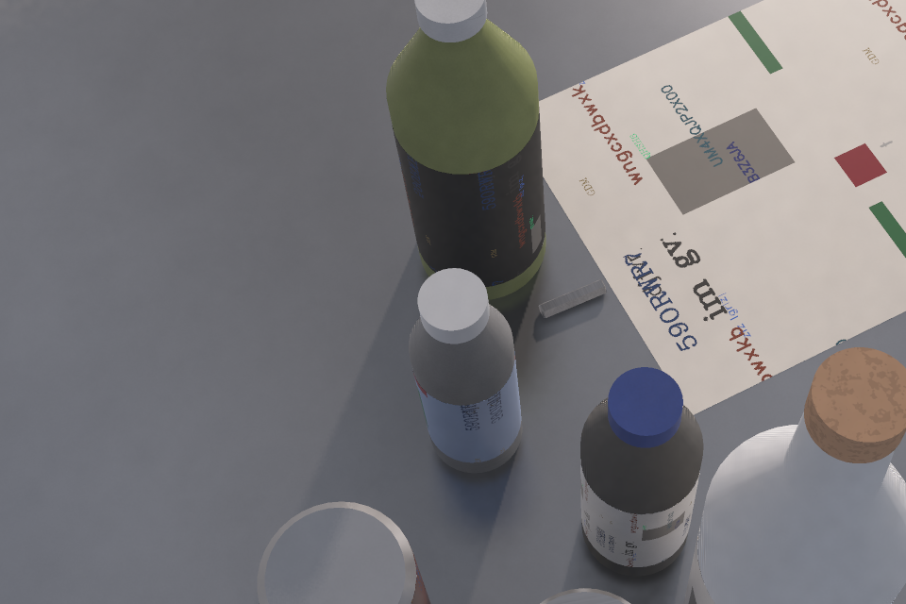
**Compute the norm of the vector from point <699, 56> to the bottle located at <639, 473>.
Options: 71.5cm | 32.9cm**
32.9cm

**How far does the camera sit from point <616, 201>?
Options: 151.5cm | 80.9cm**
80.9cm

**From where this photo was taken, how far away is the bottle located at <639, 473>?
Options: 98.7cm | 60.7cm**
60.7cm

